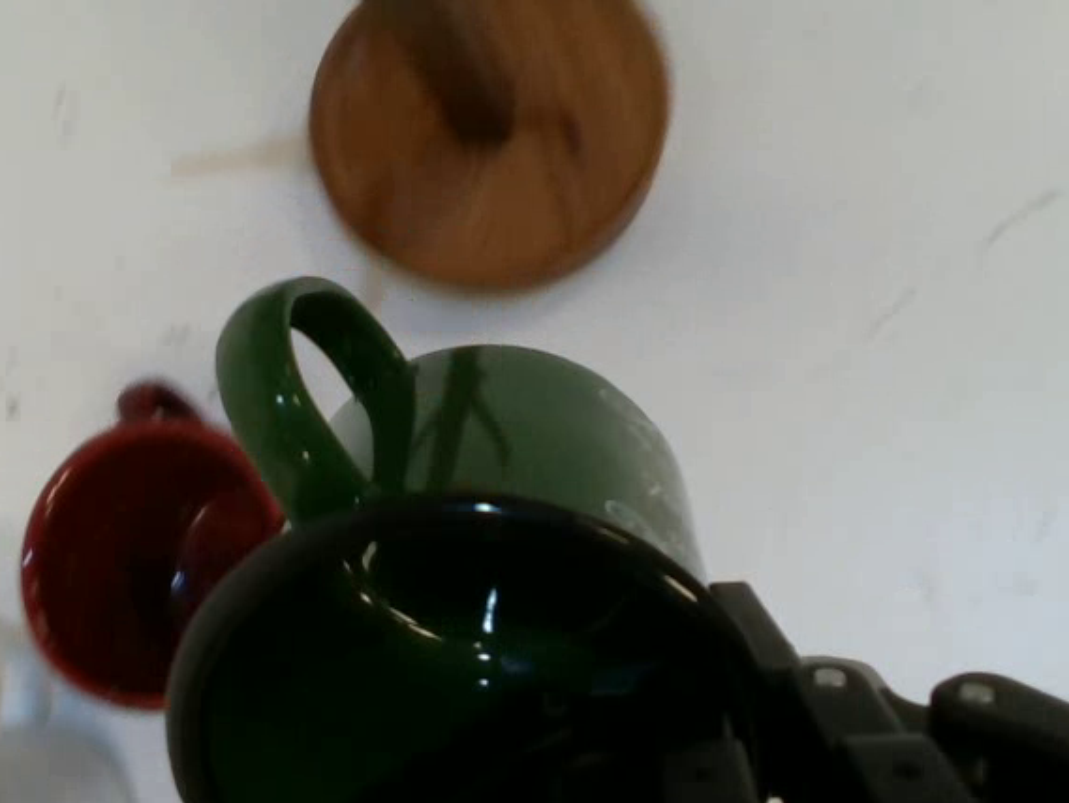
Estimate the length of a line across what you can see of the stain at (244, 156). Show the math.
Real size ≈ 6.6 cm
Endpoints: (170, 162), (309, 151)
Size in pixels = sqrt((309 - 170)^2 + (162 - 151)^2) = 139 px
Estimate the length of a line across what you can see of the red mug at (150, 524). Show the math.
Real size ≈ 9.4 cm
Endpoints: (57, 666), (215, 428)
Size in pixels = sqrt((215 - 57)^2 + (666 - 428)^2) = 286 px
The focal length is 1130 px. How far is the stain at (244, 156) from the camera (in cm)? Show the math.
Depth = focal length * real size / size in pixels = 1130 * 6.6 / 139 = 53.7 cm
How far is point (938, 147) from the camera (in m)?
0.434
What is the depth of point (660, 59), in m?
0.456
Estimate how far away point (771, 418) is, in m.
0.429
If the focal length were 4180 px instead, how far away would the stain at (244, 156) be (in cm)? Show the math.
Depth = focal length * real size / size in pixels = 4180 * 6.6 / 139 = 198.5 cm
